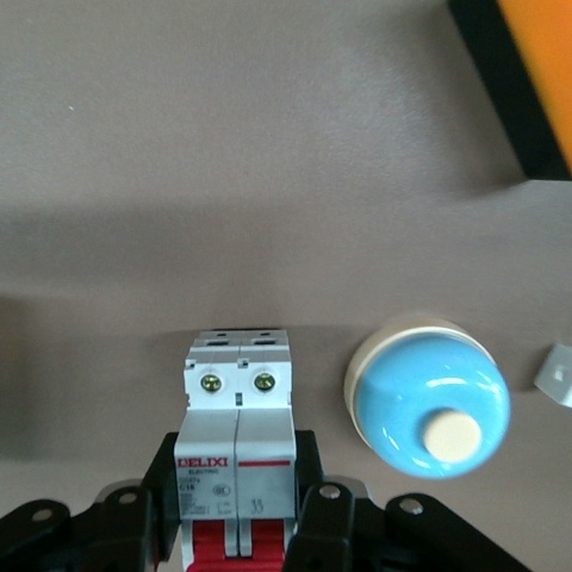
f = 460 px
Let's figure out how wide the round blue button is. A rough figure will do.
Answer:
A gripper closing on the round blue button needs an opening of about 65 millimetres.
how far is the round blue button at (427,399) from the circuit breaker at (238,429) in real life
A rough figure will do.
Answer:
The distance from the circuit breaker to the round blue button is 71 millimetres.
From where this photo was taken, how far away is the circuit breaker? A rough figure will do.
Answer:
In this image, the depth of the circuit breaker is roughly 143 millimetres.
